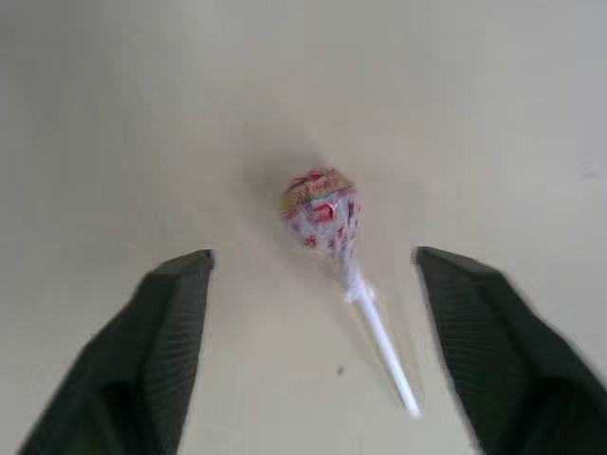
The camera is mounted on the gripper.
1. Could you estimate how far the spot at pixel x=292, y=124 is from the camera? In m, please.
0.128 meters
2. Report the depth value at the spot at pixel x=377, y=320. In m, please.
0.131 meters
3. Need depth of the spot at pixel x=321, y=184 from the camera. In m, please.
0.112 meters
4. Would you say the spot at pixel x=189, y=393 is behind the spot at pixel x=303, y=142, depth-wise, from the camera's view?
no
